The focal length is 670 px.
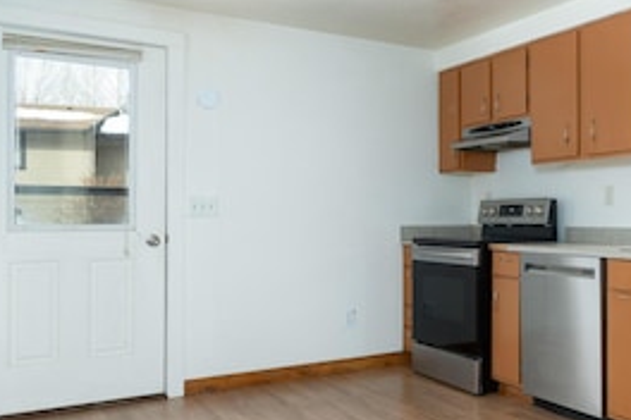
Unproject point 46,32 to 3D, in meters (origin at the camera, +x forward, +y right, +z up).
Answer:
(4.14, -1.39, 0.95)

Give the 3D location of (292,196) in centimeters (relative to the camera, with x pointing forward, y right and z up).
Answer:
(464, -11, 8)

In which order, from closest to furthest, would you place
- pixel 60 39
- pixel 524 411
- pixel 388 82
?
1. pixel 524 411
2. pixel 60 39
3. pixel 388 82

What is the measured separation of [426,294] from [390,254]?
1.74 feet

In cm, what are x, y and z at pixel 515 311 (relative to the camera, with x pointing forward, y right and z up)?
(368, 116, -59)

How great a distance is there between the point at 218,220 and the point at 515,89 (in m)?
2.05

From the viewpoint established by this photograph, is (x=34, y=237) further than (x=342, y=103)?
No

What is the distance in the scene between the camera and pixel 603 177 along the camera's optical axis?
3.81 metres

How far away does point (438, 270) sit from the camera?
4336 mm

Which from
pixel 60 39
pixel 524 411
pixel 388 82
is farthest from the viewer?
pixel 388 82

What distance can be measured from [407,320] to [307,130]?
154 cm

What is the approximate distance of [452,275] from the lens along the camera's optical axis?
4.18m

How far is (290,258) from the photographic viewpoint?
4.61 meters

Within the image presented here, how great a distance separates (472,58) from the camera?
4.73 metres

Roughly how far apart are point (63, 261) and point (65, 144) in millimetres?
653

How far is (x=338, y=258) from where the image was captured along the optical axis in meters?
4.72

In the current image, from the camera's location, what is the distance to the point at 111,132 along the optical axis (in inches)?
167

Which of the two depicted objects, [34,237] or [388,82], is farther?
[388,82]

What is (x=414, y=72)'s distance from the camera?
5041mm

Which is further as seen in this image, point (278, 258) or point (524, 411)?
point (278, 258)

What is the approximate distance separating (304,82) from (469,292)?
1.82 meters

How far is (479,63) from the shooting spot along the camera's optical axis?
177 inches

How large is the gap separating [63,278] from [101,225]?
13.9 inches
